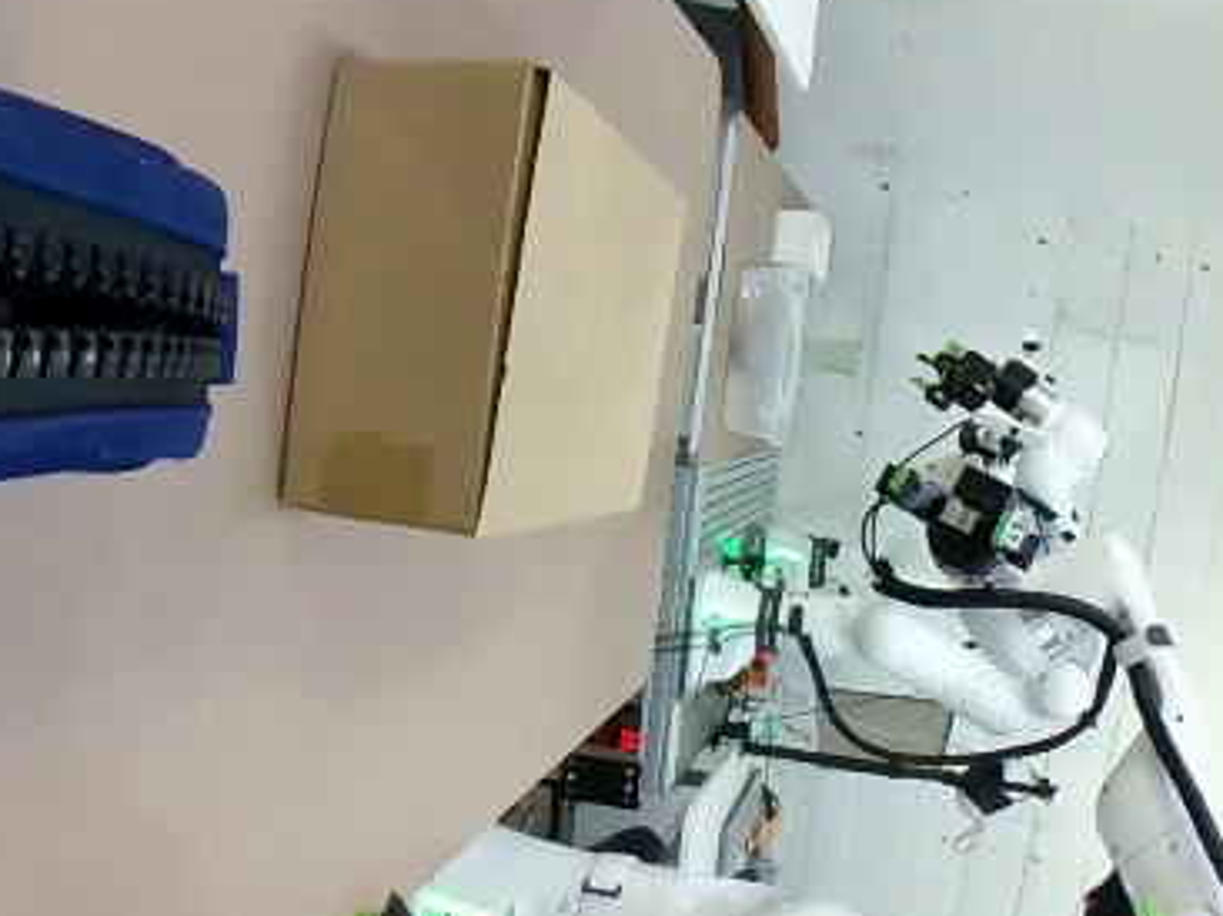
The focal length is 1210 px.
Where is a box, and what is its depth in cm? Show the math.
Position in the image: (492, 235)
Edges: (455, 529), (521, 65)
Apparent size = √((521 - 455)² + (529 - 65)²) = 469 px
Actual size ≈ 17.6 cm
Depth = focal length · actual size / apparent size = 1210 · 17.6 / 469 = 45.4 cm
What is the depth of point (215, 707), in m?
0.441
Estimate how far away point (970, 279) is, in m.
3.345
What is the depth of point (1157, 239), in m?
3.183
